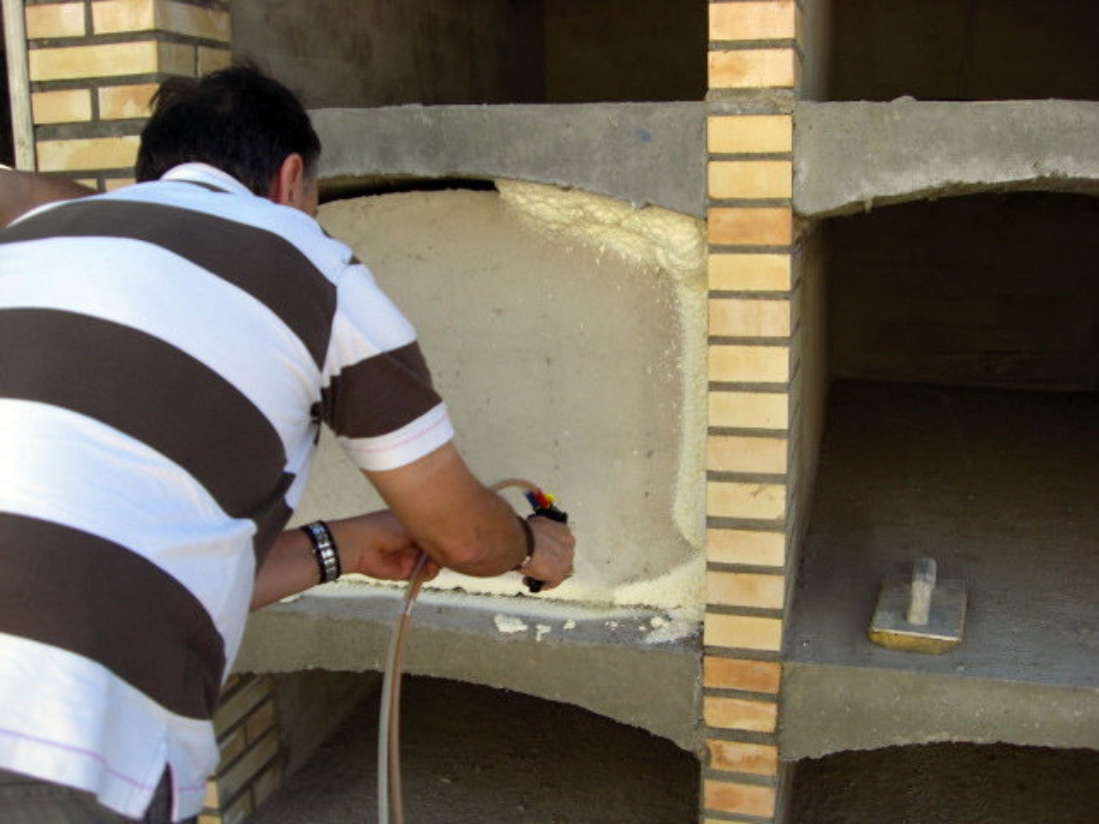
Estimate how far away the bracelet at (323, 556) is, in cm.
134.0
